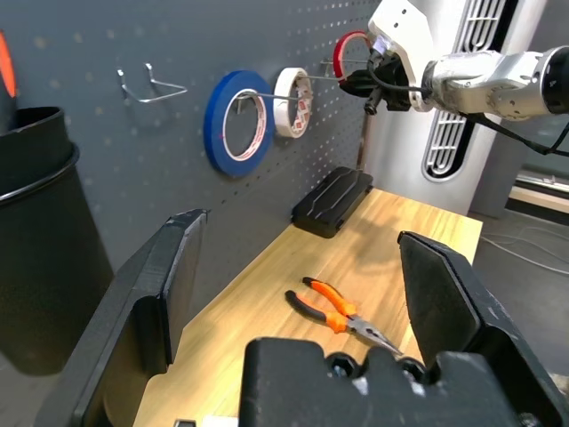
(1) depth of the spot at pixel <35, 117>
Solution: around 17.8 cm
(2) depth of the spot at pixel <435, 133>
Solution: around 95.4 cm
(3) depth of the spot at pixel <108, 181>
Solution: around 28.6 cm
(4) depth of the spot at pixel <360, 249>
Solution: around 56.0 cm
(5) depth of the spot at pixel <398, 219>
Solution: around 62.2 cm
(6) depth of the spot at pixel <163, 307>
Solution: around 8.5 cm
